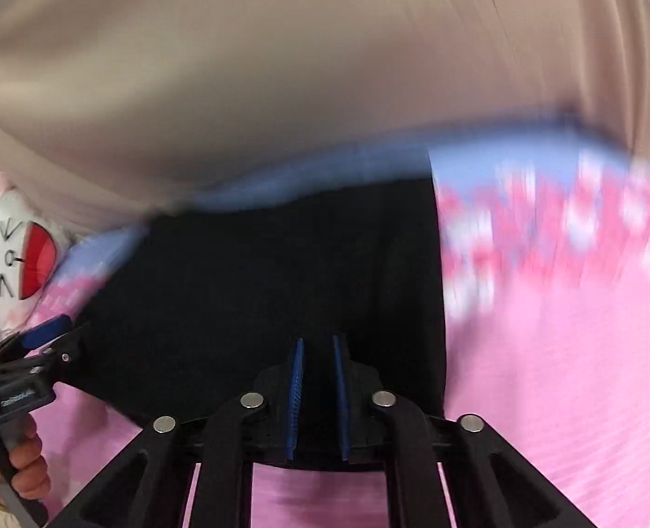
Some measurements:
depth at point (501, 195):
213 mm
d_depth(point (370, 389), point (165, 463)):
36 mm
range to point (126, 287):
224 mm
point (352, 233) depth (from camera):
174 mm
point (84, 244) distance to camera:
510 mm
point (225, 70) z distance from camera:
171 mm
